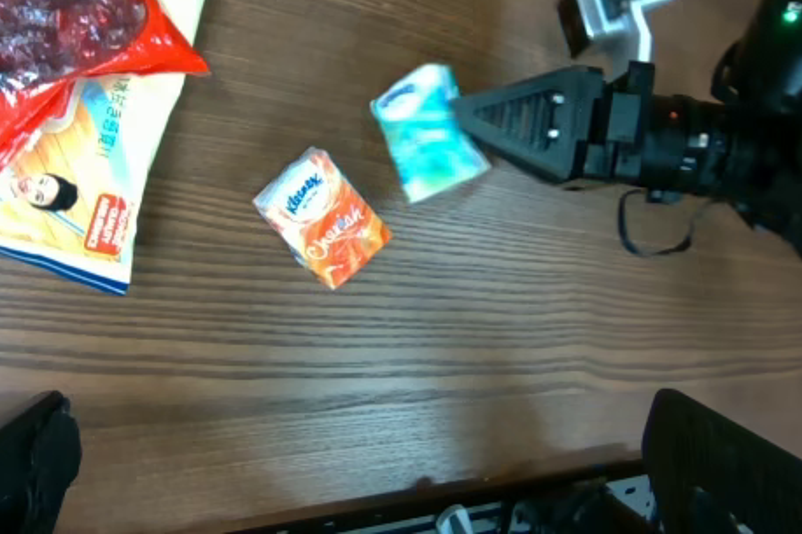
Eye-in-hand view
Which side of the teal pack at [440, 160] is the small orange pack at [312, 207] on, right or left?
left
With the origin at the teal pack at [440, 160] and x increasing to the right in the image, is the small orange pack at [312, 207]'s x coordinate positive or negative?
negative
